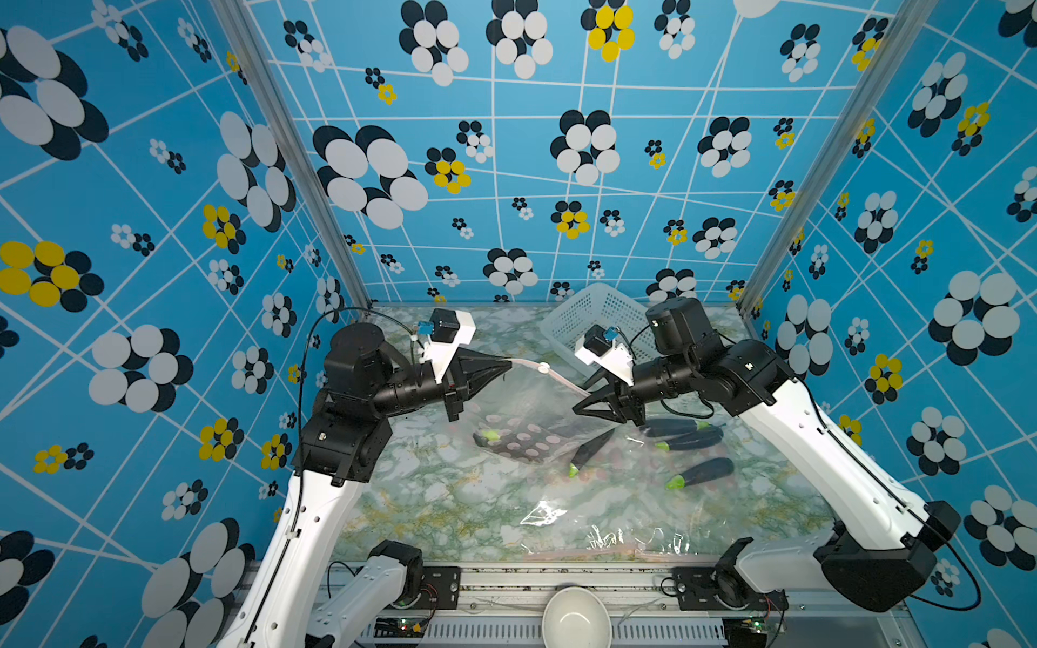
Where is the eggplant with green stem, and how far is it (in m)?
(716, 467), 0.889 m
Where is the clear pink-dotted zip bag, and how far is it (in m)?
(704, 486), 0.869 m
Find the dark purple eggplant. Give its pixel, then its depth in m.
(702, 440), 0.910 m
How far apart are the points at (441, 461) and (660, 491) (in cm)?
49.3
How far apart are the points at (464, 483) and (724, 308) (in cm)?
92.3
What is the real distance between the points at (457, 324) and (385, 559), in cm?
44.4
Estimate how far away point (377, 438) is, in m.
0.45
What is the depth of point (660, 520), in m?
0.83
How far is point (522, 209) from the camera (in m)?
1.03
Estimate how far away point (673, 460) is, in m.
0.91
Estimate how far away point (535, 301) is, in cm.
126.4
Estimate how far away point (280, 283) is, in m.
0.88
